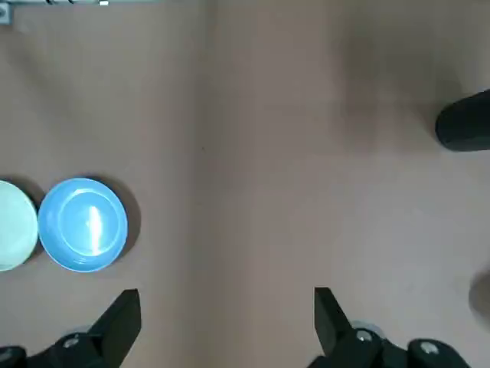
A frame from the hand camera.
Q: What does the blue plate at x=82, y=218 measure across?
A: 20 centimeters
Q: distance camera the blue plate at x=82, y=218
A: 64 centimeters
